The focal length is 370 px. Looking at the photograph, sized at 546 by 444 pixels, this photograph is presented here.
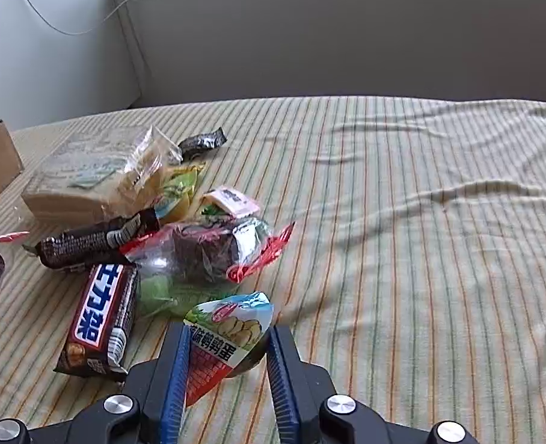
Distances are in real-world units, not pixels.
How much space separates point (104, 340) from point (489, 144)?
0.318 meters

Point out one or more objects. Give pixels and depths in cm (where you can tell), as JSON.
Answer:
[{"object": "striped cloth", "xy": [462, 233], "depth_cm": 20.3}, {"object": "small colourful egg snack packet", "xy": [225, 341]}]

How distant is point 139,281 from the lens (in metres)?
0.174

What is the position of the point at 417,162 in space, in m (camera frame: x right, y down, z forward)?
(0.110, -0.046, 0.264)

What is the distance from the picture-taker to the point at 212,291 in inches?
6.74

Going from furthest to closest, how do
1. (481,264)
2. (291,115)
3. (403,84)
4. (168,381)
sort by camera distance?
1. (403,84)
2. (291,115)
3. (481,264)
4. (168,381)

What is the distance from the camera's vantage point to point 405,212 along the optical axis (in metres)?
0.221

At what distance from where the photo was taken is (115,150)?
0.245 metres

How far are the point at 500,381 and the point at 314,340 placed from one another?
90 millimetres

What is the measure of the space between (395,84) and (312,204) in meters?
0.599

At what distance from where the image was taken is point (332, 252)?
0.201 m

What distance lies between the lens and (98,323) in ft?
0.493

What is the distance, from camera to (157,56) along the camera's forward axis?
77.4 cm

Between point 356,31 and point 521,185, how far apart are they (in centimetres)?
55.5

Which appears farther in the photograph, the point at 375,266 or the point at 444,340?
the point at 375,266

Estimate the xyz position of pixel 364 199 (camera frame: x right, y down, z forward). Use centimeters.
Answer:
(6.0, -1.5, 23.7)

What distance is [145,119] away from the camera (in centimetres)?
37.5

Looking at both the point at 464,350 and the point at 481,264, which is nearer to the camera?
the point at 464,350
